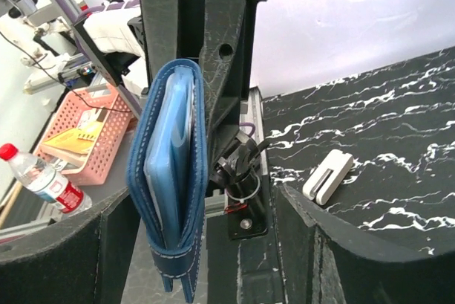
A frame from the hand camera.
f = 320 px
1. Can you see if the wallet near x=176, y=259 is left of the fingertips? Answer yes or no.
Yes.
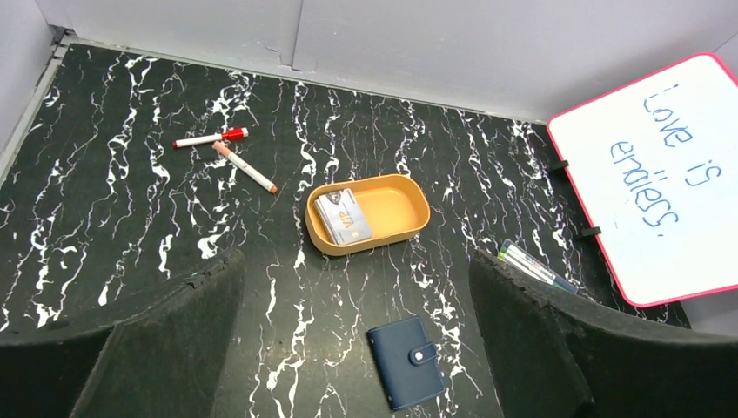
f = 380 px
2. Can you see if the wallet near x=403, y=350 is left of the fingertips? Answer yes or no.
No.
